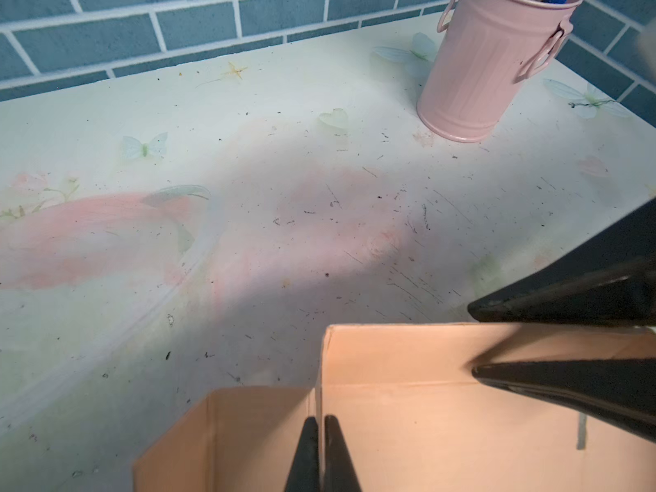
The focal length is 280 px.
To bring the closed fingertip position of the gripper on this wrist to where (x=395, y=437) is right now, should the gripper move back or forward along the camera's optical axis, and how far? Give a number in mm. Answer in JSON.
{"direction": "forward", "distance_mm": 39}

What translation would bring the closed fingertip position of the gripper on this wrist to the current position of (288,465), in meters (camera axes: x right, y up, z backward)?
(-0.015, -0.039, -0.034)

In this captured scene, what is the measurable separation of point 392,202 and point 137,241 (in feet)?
0.74

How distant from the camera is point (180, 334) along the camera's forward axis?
0.611ft

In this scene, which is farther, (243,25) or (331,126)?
(243,25)

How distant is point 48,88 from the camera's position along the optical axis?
11.89 inches

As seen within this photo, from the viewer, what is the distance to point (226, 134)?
29.3cm

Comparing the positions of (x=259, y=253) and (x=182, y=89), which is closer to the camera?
(x=259, y=253)

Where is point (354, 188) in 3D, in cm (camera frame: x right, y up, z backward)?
(2.5, 5.1, -27.6)

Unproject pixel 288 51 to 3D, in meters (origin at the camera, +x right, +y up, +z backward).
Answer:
(-0.054, 0.239, -0.384)

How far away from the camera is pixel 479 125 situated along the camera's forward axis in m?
0.32

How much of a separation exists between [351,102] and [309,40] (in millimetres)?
133

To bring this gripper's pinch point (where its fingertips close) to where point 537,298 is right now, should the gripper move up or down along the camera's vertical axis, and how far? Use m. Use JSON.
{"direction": "up", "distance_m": 0.039}

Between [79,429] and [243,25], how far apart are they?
41.6cm

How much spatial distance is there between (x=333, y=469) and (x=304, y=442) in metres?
0.01

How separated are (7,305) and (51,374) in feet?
0.21

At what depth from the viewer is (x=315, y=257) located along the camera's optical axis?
231 millimetres

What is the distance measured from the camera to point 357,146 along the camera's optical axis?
1.005 feet

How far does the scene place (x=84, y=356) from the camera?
0.564 ft

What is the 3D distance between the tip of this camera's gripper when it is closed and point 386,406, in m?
0.05

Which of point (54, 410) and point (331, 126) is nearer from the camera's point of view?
point (54, 410)

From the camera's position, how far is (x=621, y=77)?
1.549 feet

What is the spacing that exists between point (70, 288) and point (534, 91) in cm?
56.4

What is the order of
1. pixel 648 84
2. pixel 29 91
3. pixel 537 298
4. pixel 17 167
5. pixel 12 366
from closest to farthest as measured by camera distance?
pixel 537 298 → pixel 12 366 → pixel 17 167 → pixel 29 91 → pixel 648 84

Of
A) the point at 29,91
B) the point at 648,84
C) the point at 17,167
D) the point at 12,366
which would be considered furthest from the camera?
the point at 648,84

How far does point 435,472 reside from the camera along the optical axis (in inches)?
5.13

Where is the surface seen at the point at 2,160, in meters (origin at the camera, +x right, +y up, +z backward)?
(-0.292, 0.072, -0.244)
